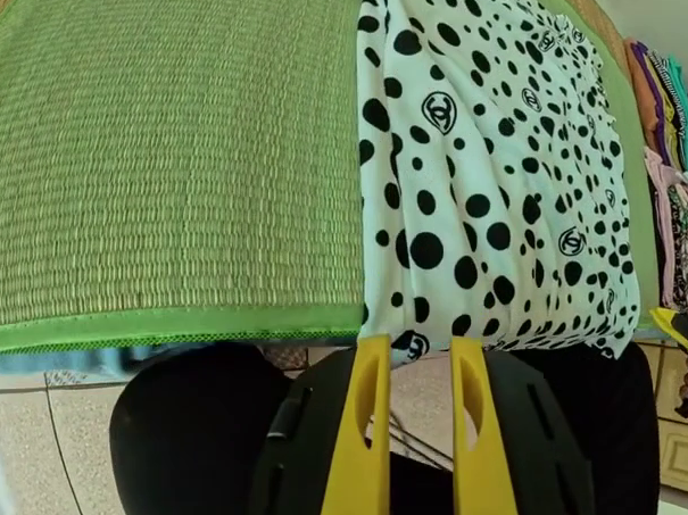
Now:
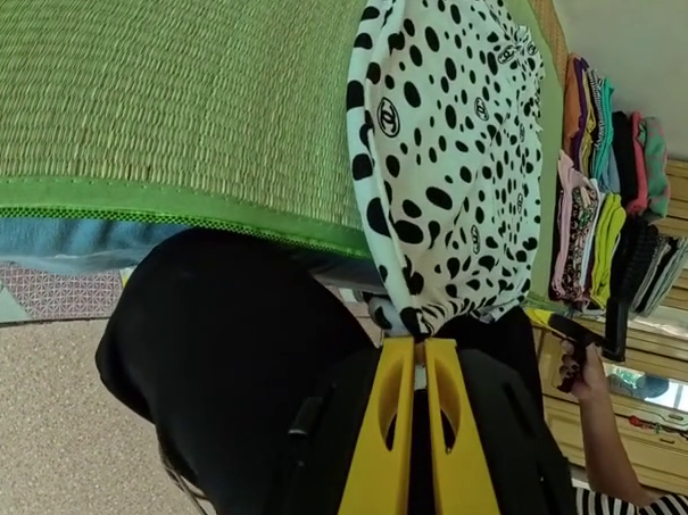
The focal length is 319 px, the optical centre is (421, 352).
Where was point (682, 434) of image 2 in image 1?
out of view
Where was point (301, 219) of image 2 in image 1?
[316, 308]
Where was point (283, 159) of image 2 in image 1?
[283, 248]
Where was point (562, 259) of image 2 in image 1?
[670, 270]
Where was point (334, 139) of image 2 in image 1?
[343, 207]
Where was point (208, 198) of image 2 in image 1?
[201, 312]
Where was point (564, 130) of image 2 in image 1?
[643, 123]
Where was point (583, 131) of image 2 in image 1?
[663, 120]
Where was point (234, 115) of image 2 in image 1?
[215, 217]
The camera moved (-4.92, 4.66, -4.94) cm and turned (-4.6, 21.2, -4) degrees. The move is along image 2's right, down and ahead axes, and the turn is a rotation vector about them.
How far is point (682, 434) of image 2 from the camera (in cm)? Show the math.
Match in image 1: out of view, so can't triangulate
Estimated depth ≈ 145.2 cm
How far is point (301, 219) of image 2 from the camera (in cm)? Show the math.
Match in image 1: (316, 308)
Lens distortion: too large to triangulate
Estimated depth ≈ 21.5 cm
